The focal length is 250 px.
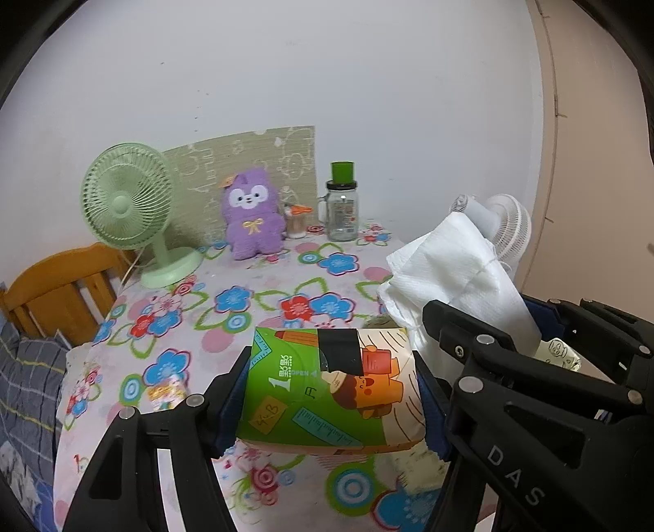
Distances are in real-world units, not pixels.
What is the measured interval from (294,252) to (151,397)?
0.421 m

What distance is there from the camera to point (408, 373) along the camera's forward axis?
97mm

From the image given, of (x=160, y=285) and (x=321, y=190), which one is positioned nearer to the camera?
(x=160, y=285)

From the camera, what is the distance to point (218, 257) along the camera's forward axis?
575mm

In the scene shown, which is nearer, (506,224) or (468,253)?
(468,253)

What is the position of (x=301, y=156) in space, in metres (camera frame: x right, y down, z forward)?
(-0.073, -0.340, 0.599)

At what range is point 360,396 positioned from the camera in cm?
9.0

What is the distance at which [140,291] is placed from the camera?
1.524 ft

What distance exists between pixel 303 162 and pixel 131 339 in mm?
578

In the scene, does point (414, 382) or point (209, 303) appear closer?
point (414, 382)

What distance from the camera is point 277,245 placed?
1.854 ft

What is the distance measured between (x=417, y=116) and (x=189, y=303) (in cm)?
78.0

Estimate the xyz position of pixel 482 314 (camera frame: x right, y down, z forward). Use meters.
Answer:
(0.071, 0.013, 0.101)

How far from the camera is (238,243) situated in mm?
534

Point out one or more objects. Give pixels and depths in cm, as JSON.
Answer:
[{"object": "green cap", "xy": [343, 172], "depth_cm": 51.9}, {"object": "purple plush toy", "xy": [251, 217], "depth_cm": 52.7}, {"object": "green desk fan", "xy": [131, 205], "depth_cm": 33.2}]

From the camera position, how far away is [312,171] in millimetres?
629

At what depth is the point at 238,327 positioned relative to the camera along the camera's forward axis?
14.50 inches

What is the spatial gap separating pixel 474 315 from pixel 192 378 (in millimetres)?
329
